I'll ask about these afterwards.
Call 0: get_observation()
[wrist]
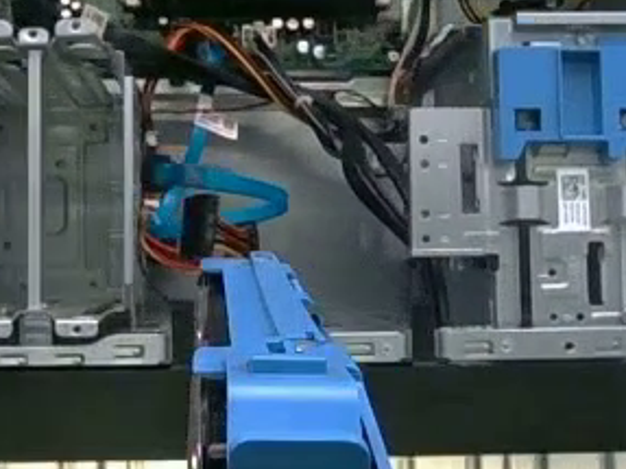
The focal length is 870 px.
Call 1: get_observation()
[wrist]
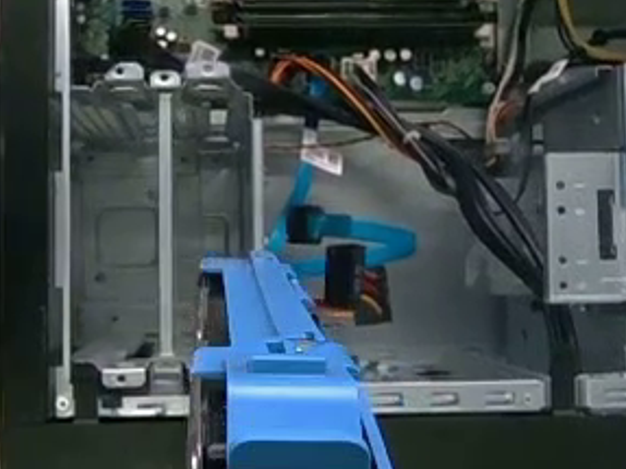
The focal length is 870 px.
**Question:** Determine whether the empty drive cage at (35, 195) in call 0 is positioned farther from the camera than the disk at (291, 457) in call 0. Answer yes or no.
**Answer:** yes

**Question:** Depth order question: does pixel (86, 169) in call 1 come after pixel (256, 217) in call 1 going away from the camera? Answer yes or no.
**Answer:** yes

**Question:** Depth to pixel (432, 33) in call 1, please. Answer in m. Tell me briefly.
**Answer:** I'd say 0.484 meters.

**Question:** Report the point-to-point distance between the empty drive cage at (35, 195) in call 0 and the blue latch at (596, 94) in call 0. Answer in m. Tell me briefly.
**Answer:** Around 0.231 meters.

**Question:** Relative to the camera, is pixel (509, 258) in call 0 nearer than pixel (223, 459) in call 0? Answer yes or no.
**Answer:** no

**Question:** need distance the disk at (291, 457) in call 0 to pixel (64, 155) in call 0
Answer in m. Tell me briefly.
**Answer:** They're about 0.422 meters apart.

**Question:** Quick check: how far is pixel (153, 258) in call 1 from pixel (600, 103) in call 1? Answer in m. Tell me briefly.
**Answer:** About 0.251 meters.

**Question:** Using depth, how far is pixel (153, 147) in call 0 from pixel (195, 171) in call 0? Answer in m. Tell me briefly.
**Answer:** About 0.123 meters.

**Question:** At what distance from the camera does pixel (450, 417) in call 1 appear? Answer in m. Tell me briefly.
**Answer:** Looks like 0.342 meters.

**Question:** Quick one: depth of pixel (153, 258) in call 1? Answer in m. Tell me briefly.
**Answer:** Looks like 0.496 meters.

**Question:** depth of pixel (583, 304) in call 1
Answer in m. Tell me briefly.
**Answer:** About 0.383 meters.

